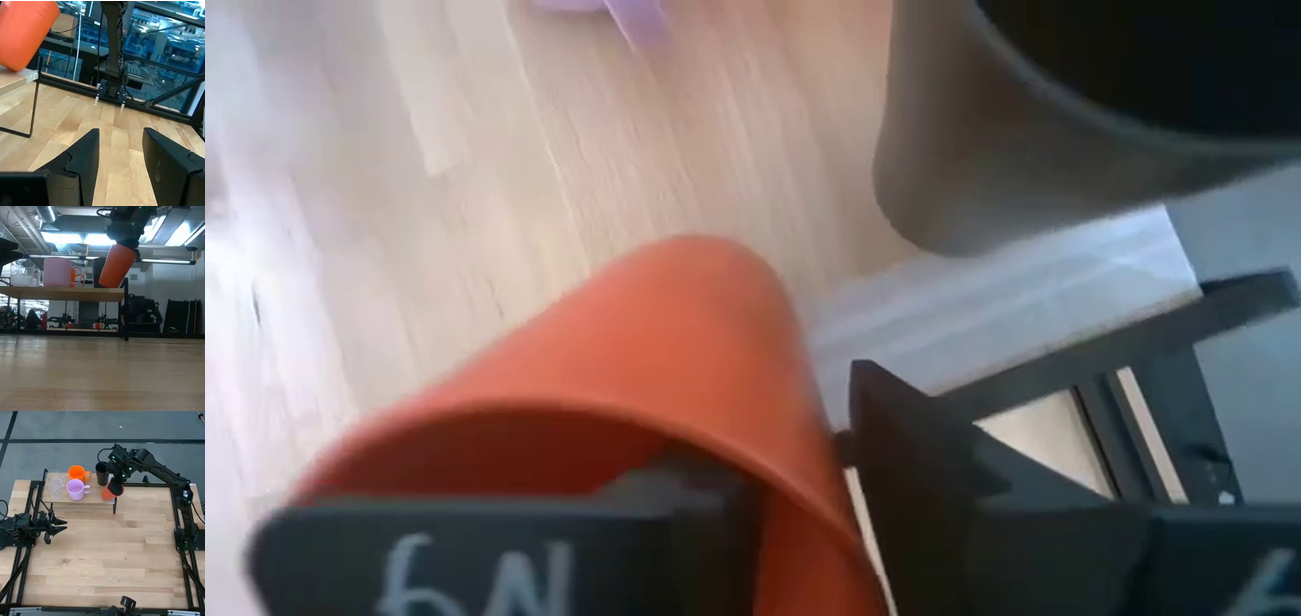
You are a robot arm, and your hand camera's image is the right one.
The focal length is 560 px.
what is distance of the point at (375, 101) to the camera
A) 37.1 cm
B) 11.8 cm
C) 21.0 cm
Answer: A) 37.1 cm
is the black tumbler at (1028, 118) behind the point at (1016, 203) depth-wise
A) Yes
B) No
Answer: B) No
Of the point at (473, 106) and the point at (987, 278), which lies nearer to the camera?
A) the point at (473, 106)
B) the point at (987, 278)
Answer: B) the point at (987, 278)
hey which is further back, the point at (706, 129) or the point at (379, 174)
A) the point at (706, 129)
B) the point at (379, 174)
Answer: B) the point at (379, 174)
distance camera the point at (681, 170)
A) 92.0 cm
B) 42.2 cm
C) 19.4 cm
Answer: C) 19.4 cm
